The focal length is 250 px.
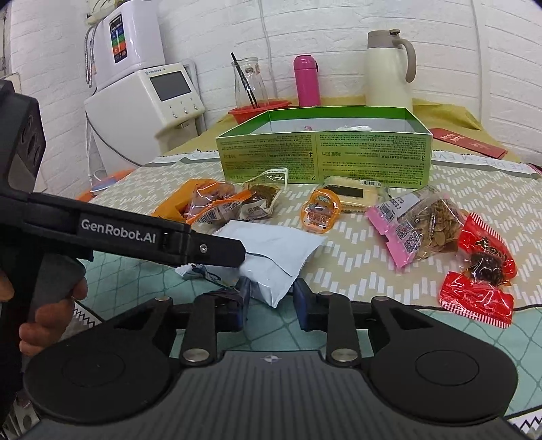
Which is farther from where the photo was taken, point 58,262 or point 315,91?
point 315,91

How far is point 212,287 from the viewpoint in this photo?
0.20 metres

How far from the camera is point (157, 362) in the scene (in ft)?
0.16

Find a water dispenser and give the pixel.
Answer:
(149, 98)

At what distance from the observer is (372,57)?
1.706 ft

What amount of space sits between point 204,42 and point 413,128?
2.600 feet

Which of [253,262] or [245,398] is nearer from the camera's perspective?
[245,398]

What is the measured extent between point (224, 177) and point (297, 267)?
9.83 inches

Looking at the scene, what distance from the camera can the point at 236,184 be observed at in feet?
1.20

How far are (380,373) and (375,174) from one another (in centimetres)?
27.7

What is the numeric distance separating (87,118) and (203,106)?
0.53 meters

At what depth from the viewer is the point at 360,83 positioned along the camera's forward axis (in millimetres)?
657

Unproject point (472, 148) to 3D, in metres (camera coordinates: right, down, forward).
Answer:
(0.408, -0.147, 0.380)

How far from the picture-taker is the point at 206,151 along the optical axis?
0.56 meters

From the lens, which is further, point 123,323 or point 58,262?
point 58,262

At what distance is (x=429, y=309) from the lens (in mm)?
142

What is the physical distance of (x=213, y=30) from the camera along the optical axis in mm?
695

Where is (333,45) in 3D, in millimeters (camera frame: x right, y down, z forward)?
(184, -530, 616)
